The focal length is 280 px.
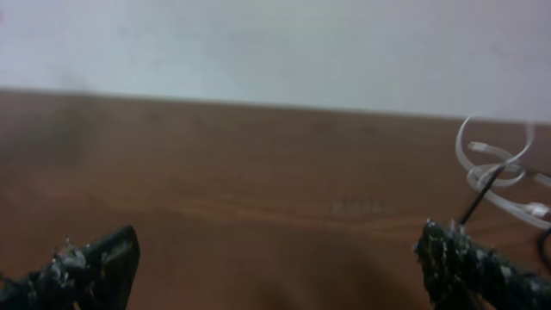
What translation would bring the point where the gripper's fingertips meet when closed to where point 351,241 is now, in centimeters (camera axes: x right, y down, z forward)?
(8.5, 6.0, 20.7)

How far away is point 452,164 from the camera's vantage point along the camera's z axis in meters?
0.428

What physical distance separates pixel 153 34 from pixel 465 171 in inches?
24.38

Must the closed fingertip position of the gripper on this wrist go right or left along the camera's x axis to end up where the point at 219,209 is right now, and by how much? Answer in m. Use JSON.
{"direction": "left", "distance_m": 0.066}

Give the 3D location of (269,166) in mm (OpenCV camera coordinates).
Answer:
(-6, 19, 421)

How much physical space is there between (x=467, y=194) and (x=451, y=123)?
235 millimetres

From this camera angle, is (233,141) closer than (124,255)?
No

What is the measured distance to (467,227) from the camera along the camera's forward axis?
32.0 centimetres

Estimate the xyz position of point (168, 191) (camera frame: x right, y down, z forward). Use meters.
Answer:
(-0.139, 0.050, 0.370)

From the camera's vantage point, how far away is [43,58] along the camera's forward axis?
63.5 cm

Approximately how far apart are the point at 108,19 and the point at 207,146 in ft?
1.196

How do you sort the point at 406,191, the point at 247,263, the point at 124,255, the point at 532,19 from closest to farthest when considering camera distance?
the point at 124,255 → the point at 247,263 → the point at 406,191 → the point at 532,19

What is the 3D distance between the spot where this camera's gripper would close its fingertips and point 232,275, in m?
0.195

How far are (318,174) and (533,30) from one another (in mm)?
467

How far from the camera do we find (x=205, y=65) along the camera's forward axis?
1.939ft

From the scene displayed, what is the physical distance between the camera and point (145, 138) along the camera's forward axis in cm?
48.9

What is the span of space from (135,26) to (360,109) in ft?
1.635

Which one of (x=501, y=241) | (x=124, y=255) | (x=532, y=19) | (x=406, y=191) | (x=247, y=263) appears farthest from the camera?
(x=532, y=19)

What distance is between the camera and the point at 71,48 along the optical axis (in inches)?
24.12

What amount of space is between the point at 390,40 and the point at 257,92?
0.916 feet

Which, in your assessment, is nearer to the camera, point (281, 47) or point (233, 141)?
point (233, 141)

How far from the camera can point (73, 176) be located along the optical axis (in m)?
0.396

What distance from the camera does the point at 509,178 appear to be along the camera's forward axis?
399 millimetres

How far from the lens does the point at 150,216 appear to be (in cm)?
33.0

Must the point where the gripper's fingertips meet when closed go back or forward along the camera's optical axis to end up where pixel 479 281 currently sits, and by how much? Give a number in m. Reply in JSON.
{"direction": "back", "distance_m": 0.027}

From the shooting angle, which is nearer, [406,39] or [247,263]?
[247,263]

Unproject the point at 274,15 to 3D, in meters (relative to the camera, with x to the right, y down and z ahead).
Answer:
(0.002, -0.260, 0.525)
